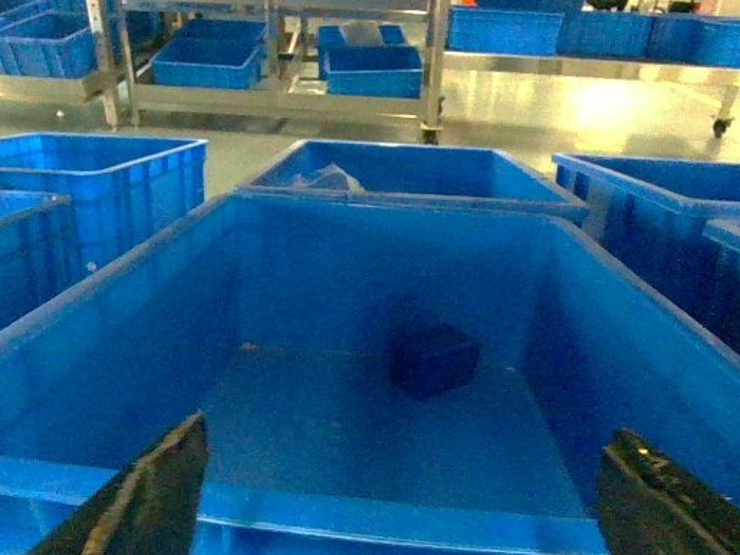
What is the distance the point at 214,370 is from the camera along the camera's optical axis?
0.514m

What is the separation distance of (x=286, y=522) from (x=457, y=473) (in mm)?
312

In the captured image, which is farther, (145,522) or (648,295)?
(648,295)

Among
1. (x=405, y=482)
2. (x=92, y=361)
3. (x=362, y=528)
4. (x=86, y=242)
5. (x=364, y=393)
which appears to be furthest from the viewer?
(x=86, y=242)

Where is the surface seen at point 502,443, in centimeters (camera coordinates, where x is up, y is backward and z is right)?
(-13.5, -46.4, 10.7)

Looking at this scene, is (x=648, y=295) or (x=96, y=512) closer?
(x=96, y=512)

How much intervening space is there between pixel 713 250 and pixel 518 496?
1.032ft

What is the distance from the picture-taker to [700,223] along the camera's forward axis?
56.4cm

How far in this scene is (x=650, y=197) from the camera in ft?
2.087

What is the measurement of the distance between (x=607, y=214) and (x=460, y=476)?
1.606ft

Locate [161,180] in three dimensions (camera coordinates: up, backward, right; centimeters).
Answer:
(13.7, -82.7, -29.6)

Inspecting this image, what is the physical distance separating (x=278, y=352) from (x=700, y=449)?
15.61 inches

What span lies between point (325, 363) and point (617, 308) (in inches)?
11.22

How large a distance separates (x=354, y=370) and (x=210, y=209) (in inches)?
7.87

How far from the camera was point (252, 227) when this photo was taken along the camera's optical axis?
560 millimetres

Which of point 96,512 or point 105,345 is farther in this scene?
point 105,345

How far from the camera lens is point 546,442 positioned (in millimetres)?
466

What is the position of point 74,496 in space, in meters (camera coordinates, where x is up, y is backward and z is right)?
(-0.058, -0.148, -0.079)

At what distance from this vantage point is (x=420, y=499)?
403 mm

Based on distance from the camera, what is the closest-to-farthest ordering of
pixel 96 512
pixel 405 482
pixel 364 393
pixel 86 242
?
1. pixel 96 512
2. pixel 405 482
3. pixel 364 393
4. pixel 86 242

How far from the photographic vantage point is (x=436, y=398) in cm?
51.8

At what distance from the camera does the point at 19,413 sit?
0.770ft

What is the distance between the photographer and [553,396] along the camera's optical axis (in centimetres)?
47.7
